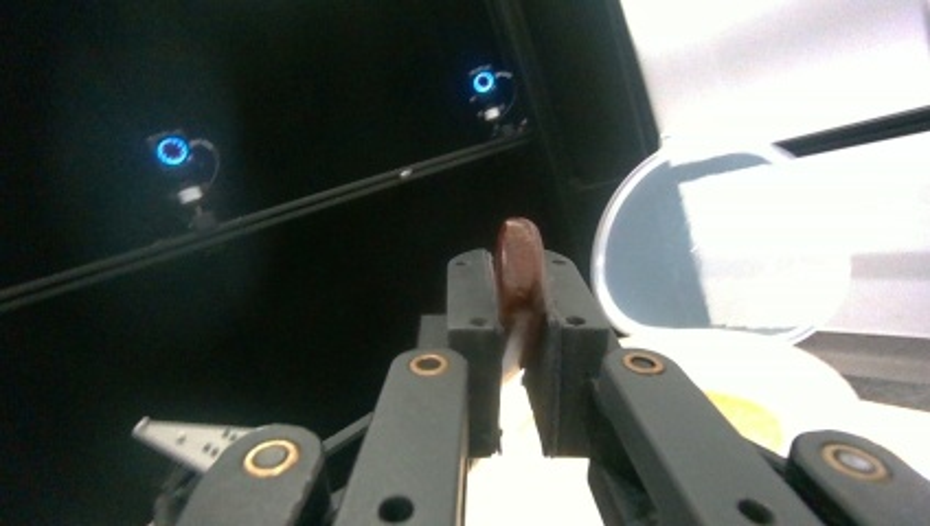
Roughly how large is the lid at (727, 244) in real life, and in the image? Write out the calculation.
True size ≈ 15.6 cm
Edge pixels: (595, 244), (834, 244)
Apparent size = 834 - 595 = 239 px
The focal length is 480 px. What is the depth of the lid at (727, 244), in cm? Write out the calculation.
Depth = focal length × true size / apparent size = 480 × 15.6 / 239 = 31.3 cm
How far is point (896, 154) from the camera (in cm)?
131.7
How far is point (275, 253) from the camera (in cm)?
116.7
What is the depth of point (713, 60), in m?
1.517
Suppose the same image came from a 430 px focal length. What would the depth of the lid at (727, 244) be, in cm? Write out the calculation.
Depth = focal length × true size / apparent size = 430 × 15.6 / 239 = 28.1 cm
